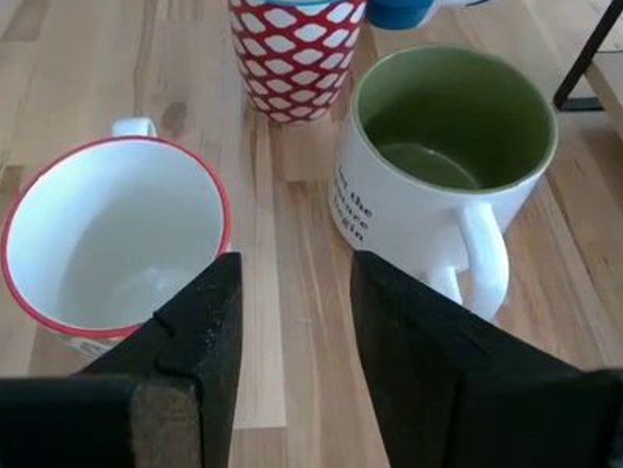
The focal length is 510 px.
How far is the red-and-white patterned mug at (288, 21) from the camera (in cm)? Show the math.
Real span ≈ 7.2 cm
Edge pixels: (233, 21), (361, 21)
Span in pixels = 361 − 233 = 128 px
Distance from the camera = focal length × real span / span in pixels = 510 × 7.2 / 128 = 28.7 cm
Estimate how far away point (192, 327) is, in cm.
7.0
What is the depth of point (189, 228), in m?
0.24
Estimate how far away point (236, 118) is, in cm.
35.8
